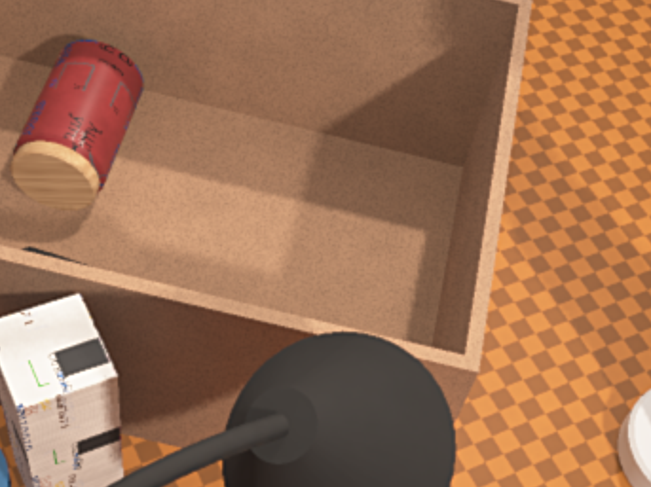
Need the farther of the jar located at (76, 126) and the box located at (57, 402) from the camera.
jar
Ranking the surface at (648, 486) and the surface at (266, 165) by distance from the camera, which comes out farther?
surface at (266, 165)
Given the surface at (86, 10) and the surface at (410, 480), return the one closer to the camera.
surface at (410, 480)
